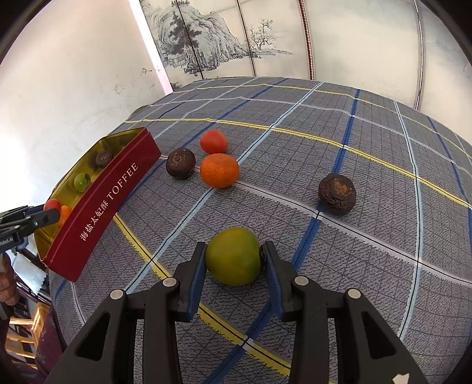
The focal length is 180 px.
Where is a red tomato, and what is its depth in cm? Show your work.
Pixel: (213, 141)
Edges: (199, 143), (227, 140)
Size in the image = √((227 - 199)² + (143 - 140)²) = 28 px
Physical size ≈ 3.4 cm
Distance from the camera = focal length · physical size / size in the image = 180 · 3.4 / 28 = 21.9 cm
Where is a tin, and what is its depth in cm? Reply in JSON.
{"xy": [97, 200], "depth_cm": 17.0}
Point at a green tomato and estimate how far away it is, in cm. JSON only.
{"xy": [233, 255], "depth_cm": 9.9}
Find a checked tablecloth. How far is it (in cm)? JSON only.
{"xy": [368, 133], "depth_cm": 19.4}
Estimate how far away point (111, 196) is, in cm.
18.9
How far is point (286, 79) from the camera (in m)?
0.421
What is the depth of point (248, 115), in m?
0.283
